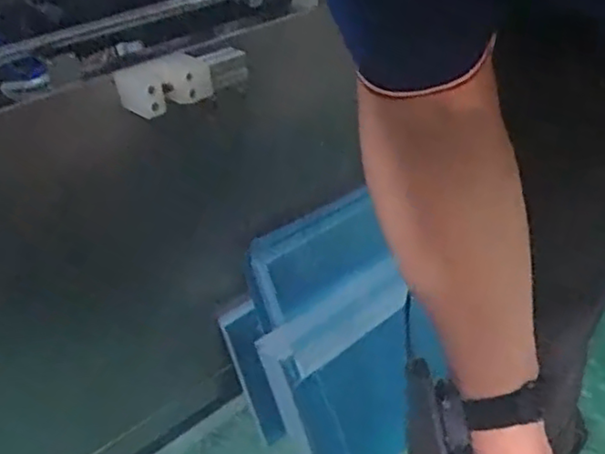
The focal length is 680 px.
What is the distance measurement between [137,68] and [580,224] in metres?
0.482

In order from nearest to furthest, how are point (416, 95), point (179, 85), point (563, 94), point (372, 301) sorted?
point (416, 95) < point (563, 94) < point (179, 85) < point (372, 301)

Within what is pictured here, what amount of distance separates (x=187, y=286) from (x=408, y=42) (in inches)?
26.39

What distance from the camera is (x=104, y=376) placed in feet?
3.088

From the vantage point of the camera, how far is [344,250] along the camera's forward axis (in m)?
1.065

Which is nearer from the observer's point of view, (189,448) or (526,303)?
(526,303)

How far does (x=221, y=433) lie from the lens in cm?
110.6

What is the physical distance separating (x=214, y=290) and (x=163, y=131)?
39.0cm

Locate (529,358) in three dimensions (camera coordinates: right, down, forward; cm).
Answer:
(15.5, 9.0, 45.5)

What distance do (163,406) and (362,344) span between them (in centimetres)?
32.0

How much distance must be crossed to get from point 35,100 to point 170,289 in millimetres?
378

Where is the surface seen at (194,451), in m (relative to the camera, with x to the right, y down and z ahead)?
(-0.172, 0.357, 1.084)

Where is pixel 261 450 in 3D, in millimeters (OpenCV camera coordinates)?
(-65, 351, 1065)

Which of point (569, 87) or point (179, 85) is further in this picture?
point (179, 85)

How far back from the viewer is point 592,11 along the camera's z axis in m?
0.474

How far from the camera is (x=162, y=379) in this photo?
102.6 cm

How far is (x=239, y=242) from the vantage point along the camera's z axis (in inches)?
43.31

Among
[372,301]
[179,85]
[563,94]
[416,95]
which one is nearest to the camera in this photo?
[416,95]

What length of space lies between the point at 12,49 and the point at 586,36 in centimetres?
59.9

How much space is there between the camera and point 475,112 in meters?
0.429

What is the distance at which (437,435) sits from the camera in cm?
44.5

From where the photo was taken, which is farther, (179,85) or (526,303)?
(179,85)

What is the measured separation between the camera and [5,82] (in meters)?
0.724
